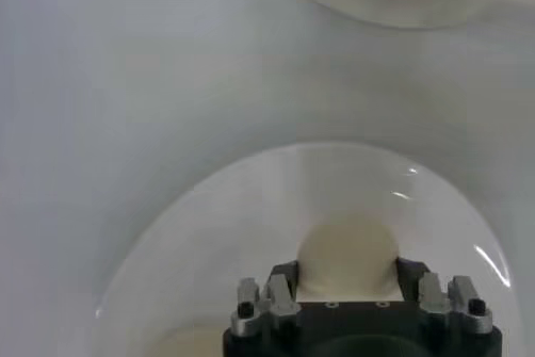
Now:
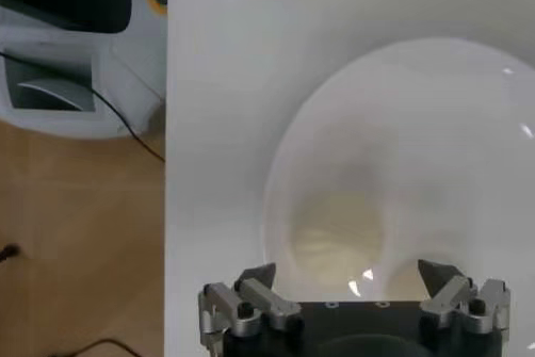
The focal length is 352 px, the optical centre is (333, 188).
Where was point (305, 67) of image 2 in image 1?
[165, 166]
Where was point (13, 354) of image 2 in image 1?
out of view
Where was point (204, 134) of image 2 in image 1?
[17, 255]
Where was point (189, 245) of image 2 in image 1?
out of view
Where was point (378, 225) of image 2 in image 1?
out of view
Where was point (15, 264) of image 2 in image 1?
out of view
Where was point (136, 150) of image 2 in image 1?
hidden
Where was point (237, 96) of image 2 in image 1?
[69, 203]
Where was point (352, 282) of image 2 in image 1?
out of view
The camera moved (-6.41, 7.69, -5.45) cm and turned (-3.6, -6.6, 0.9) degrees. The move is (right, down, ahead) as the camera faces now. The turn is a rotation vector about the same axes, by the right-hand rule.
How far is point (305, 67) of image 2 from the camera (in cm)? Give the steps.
Same point in image 1: (165, 166)
Lens distortion: small
With the camera's turn undone = (165, 166) rotated by (3.6, 6.6, -0.9) degrees = (211, 147)
Parallax in x = 211 − 305 = -94 px
Pixels from centre = 211 − 333 = -122 px
Depth = (focal length × move right − pixels from centre × move ahead) ÷ parallax = (352 × (-6.41) − (-122) × (-5.45)) ÷ (-94) = (-2256.32 − 664.9) ÷ (-94) = -2921.22 ÷ (-94) = 31.1 cm
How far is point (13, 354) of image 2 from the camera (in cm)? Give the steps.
Same point in image 1: out of view, so can't triangulate
Depth by eye ≈ 101.8 cm
